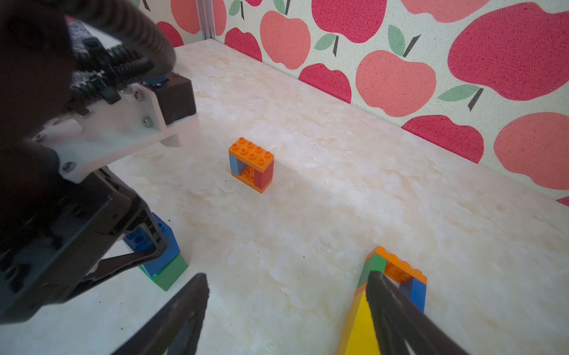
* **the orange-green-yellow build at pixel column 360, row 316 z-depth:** 20.9 centimetres.
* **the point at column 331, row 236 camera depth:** 29.6 centimetres.
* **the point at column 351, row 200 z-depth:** 34.4 centimetres.
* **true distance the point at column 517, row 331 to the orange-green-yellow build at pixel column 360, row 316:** 21.8 centimetres.
